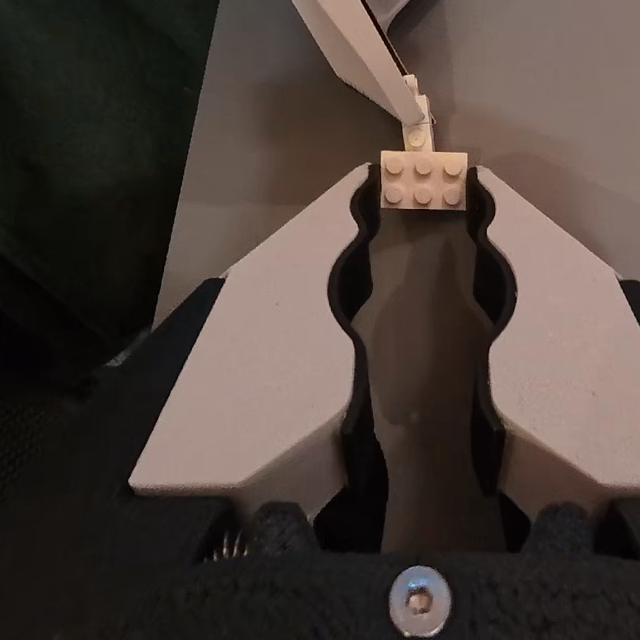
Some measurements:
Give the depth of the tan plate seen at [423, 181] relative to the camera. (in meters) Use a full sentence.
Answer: The tan plate seen at [423, 181] lies at roughly 0.145 m from the camera.
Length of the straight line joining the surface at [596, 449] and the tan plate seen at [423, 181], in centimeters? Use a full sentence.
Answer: The straight-line distance between the surface at [596, 449] and the tan plate seen at [423, 181] is 9.6 cm.
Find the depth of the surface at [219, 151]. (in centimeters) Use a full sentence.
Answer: Measured from the camera, the surface at [219, 151] is 20.2 cm away.
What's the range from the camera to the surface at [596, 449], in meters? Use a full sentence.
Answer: In this image, the depth of the surface at [596, 449] is roughly 0.066 m.
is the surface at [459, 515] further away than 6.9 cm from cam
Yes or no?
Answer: Yes.
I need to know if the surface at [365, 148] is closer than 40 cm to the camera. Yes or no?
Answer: Yes.
